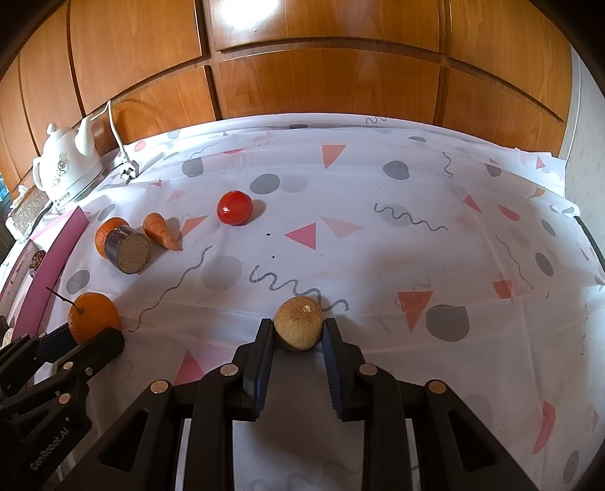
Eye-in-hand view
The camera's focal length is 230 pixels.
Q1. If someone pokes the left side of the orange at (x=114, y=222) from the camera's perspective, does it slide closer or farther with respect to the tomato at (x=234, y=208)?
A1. Closer

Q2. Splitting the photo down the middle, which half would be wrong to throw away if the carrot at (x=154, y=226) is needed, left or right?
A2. Left

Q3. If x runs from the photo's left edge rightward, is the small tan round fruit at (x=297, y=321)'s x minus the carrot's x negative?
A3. No

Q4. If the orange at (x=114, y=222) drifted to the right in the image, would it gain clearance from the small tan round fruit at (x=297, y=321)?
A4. No

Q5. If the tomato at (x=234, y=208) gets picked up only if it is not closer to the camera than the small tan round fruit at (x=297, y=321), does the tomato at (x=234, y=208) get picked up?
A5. Yes

